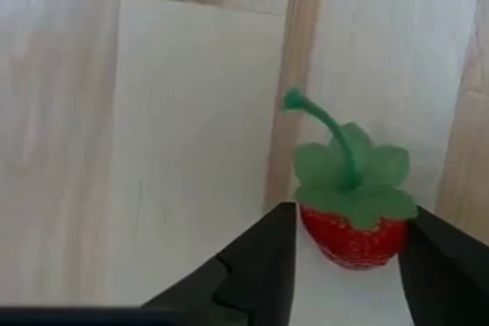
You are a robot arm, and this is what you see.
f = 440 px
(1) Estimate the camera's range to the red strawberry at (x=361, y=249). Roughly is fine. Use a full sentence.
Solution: The red strawberry at (x=361, y=249) appears at a camera distance of 4 inches.
